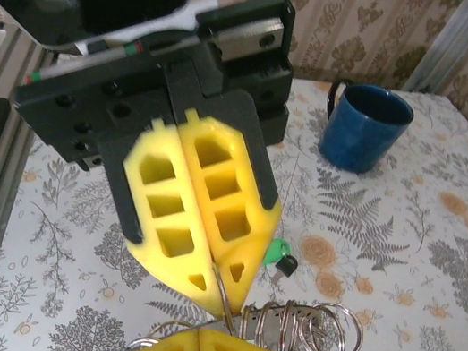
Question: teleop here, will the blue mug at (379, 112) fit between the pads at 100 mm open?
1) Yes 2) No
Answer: 1

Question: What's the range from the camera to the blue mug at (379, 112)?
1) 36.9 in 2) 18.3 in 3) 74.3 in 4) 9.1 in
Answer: 2

